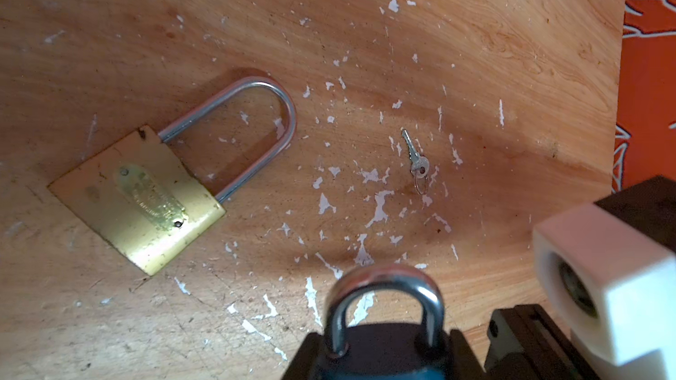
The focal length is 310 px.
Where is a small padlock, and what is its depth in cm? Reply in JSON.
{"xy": [381, 362], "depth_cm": 8.1}
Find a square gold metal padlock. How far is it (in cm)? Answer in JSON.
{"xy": [133, 191], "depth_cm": 14.4}
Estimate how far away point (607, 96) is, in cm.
54.6
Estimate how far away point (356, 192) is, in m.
0.24
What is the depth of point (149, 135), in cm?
14.9
